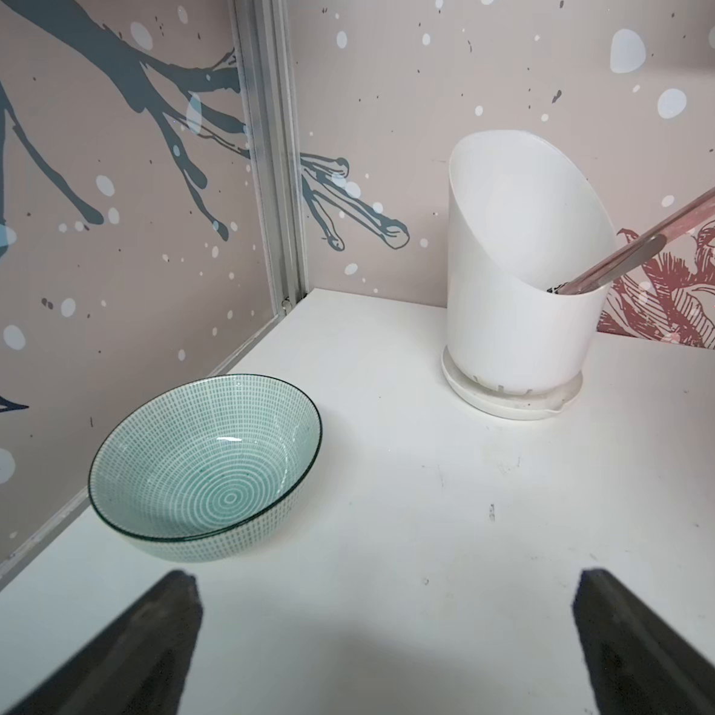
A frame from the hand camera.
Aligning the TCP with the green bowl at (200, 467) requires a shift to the left.
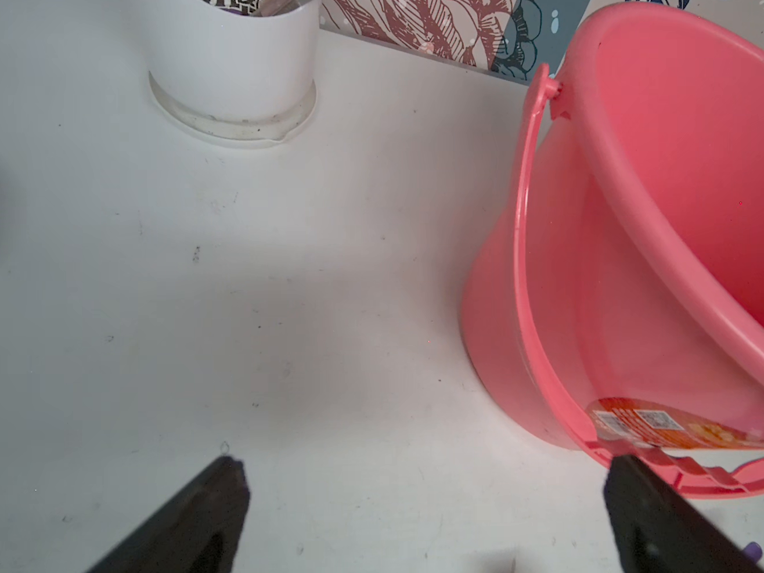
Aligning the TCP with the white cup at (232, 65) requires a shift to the left.
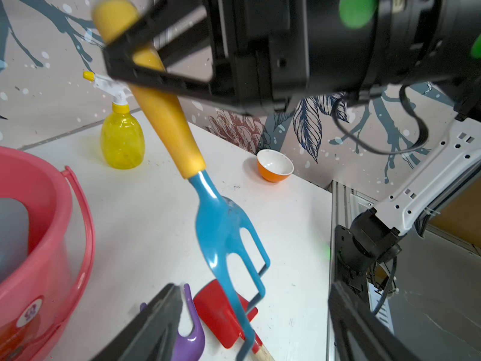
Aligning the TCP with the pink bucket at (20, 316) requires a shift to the left.
